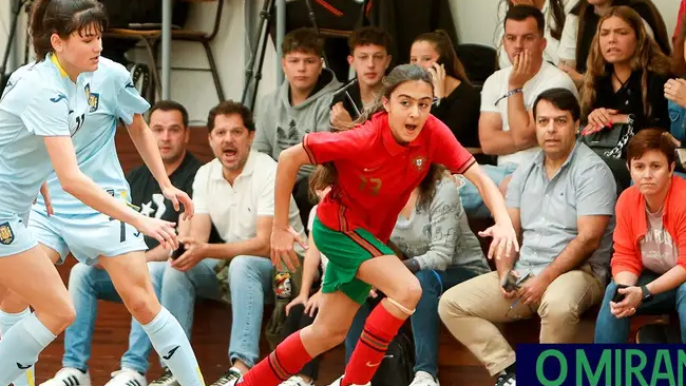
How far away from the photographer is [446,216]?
12709mm

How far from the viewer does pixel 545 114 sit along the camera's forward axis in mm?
12409

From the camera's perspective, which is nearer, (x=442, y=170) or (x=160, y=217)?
(x=442, y=170)

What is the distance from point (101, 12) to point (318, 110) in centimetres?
554

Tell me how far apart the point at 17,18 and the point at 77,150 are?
7.74m

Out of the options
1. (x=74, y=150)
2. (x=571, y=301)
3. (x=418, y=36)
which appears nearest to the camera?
(x=74, y=150)

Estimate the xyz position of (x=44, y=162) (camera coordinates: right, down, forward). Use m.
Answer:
(-0.97, -0.10, 8.86)

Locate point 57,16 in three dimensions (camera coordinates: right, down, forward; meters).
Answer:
(-0.91, -0.56, 8.68)

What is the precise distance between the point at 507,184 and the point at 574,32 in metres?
1.70

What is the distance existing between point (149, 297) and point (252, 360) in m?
3.53

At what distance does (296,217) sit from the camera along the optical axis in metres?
13.4

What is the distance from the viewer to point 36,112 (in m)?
8.44

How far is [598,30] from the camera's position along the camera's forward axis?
1321 centimetres

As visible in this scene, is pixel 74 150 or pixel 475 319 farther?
pixel 475 319

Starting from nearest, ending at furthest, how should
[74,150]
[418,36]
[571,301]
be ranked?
[74,150], [571,301], [418,36]

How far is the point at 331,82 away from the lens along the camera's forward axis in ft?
47.6

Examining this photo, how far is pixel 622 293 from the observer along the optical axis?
11.5 metres

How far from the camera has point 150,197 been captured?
14084mm

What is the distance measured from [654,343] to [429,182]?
4.88ft

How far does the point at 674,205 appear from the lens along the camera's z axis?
39.0ft

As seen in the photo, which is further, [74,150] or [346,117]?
[346,117]

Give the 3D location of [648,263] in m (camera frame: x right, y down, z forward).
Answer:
(1.34, 0.31, 11.96)

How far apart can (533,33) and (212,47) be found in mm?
5413
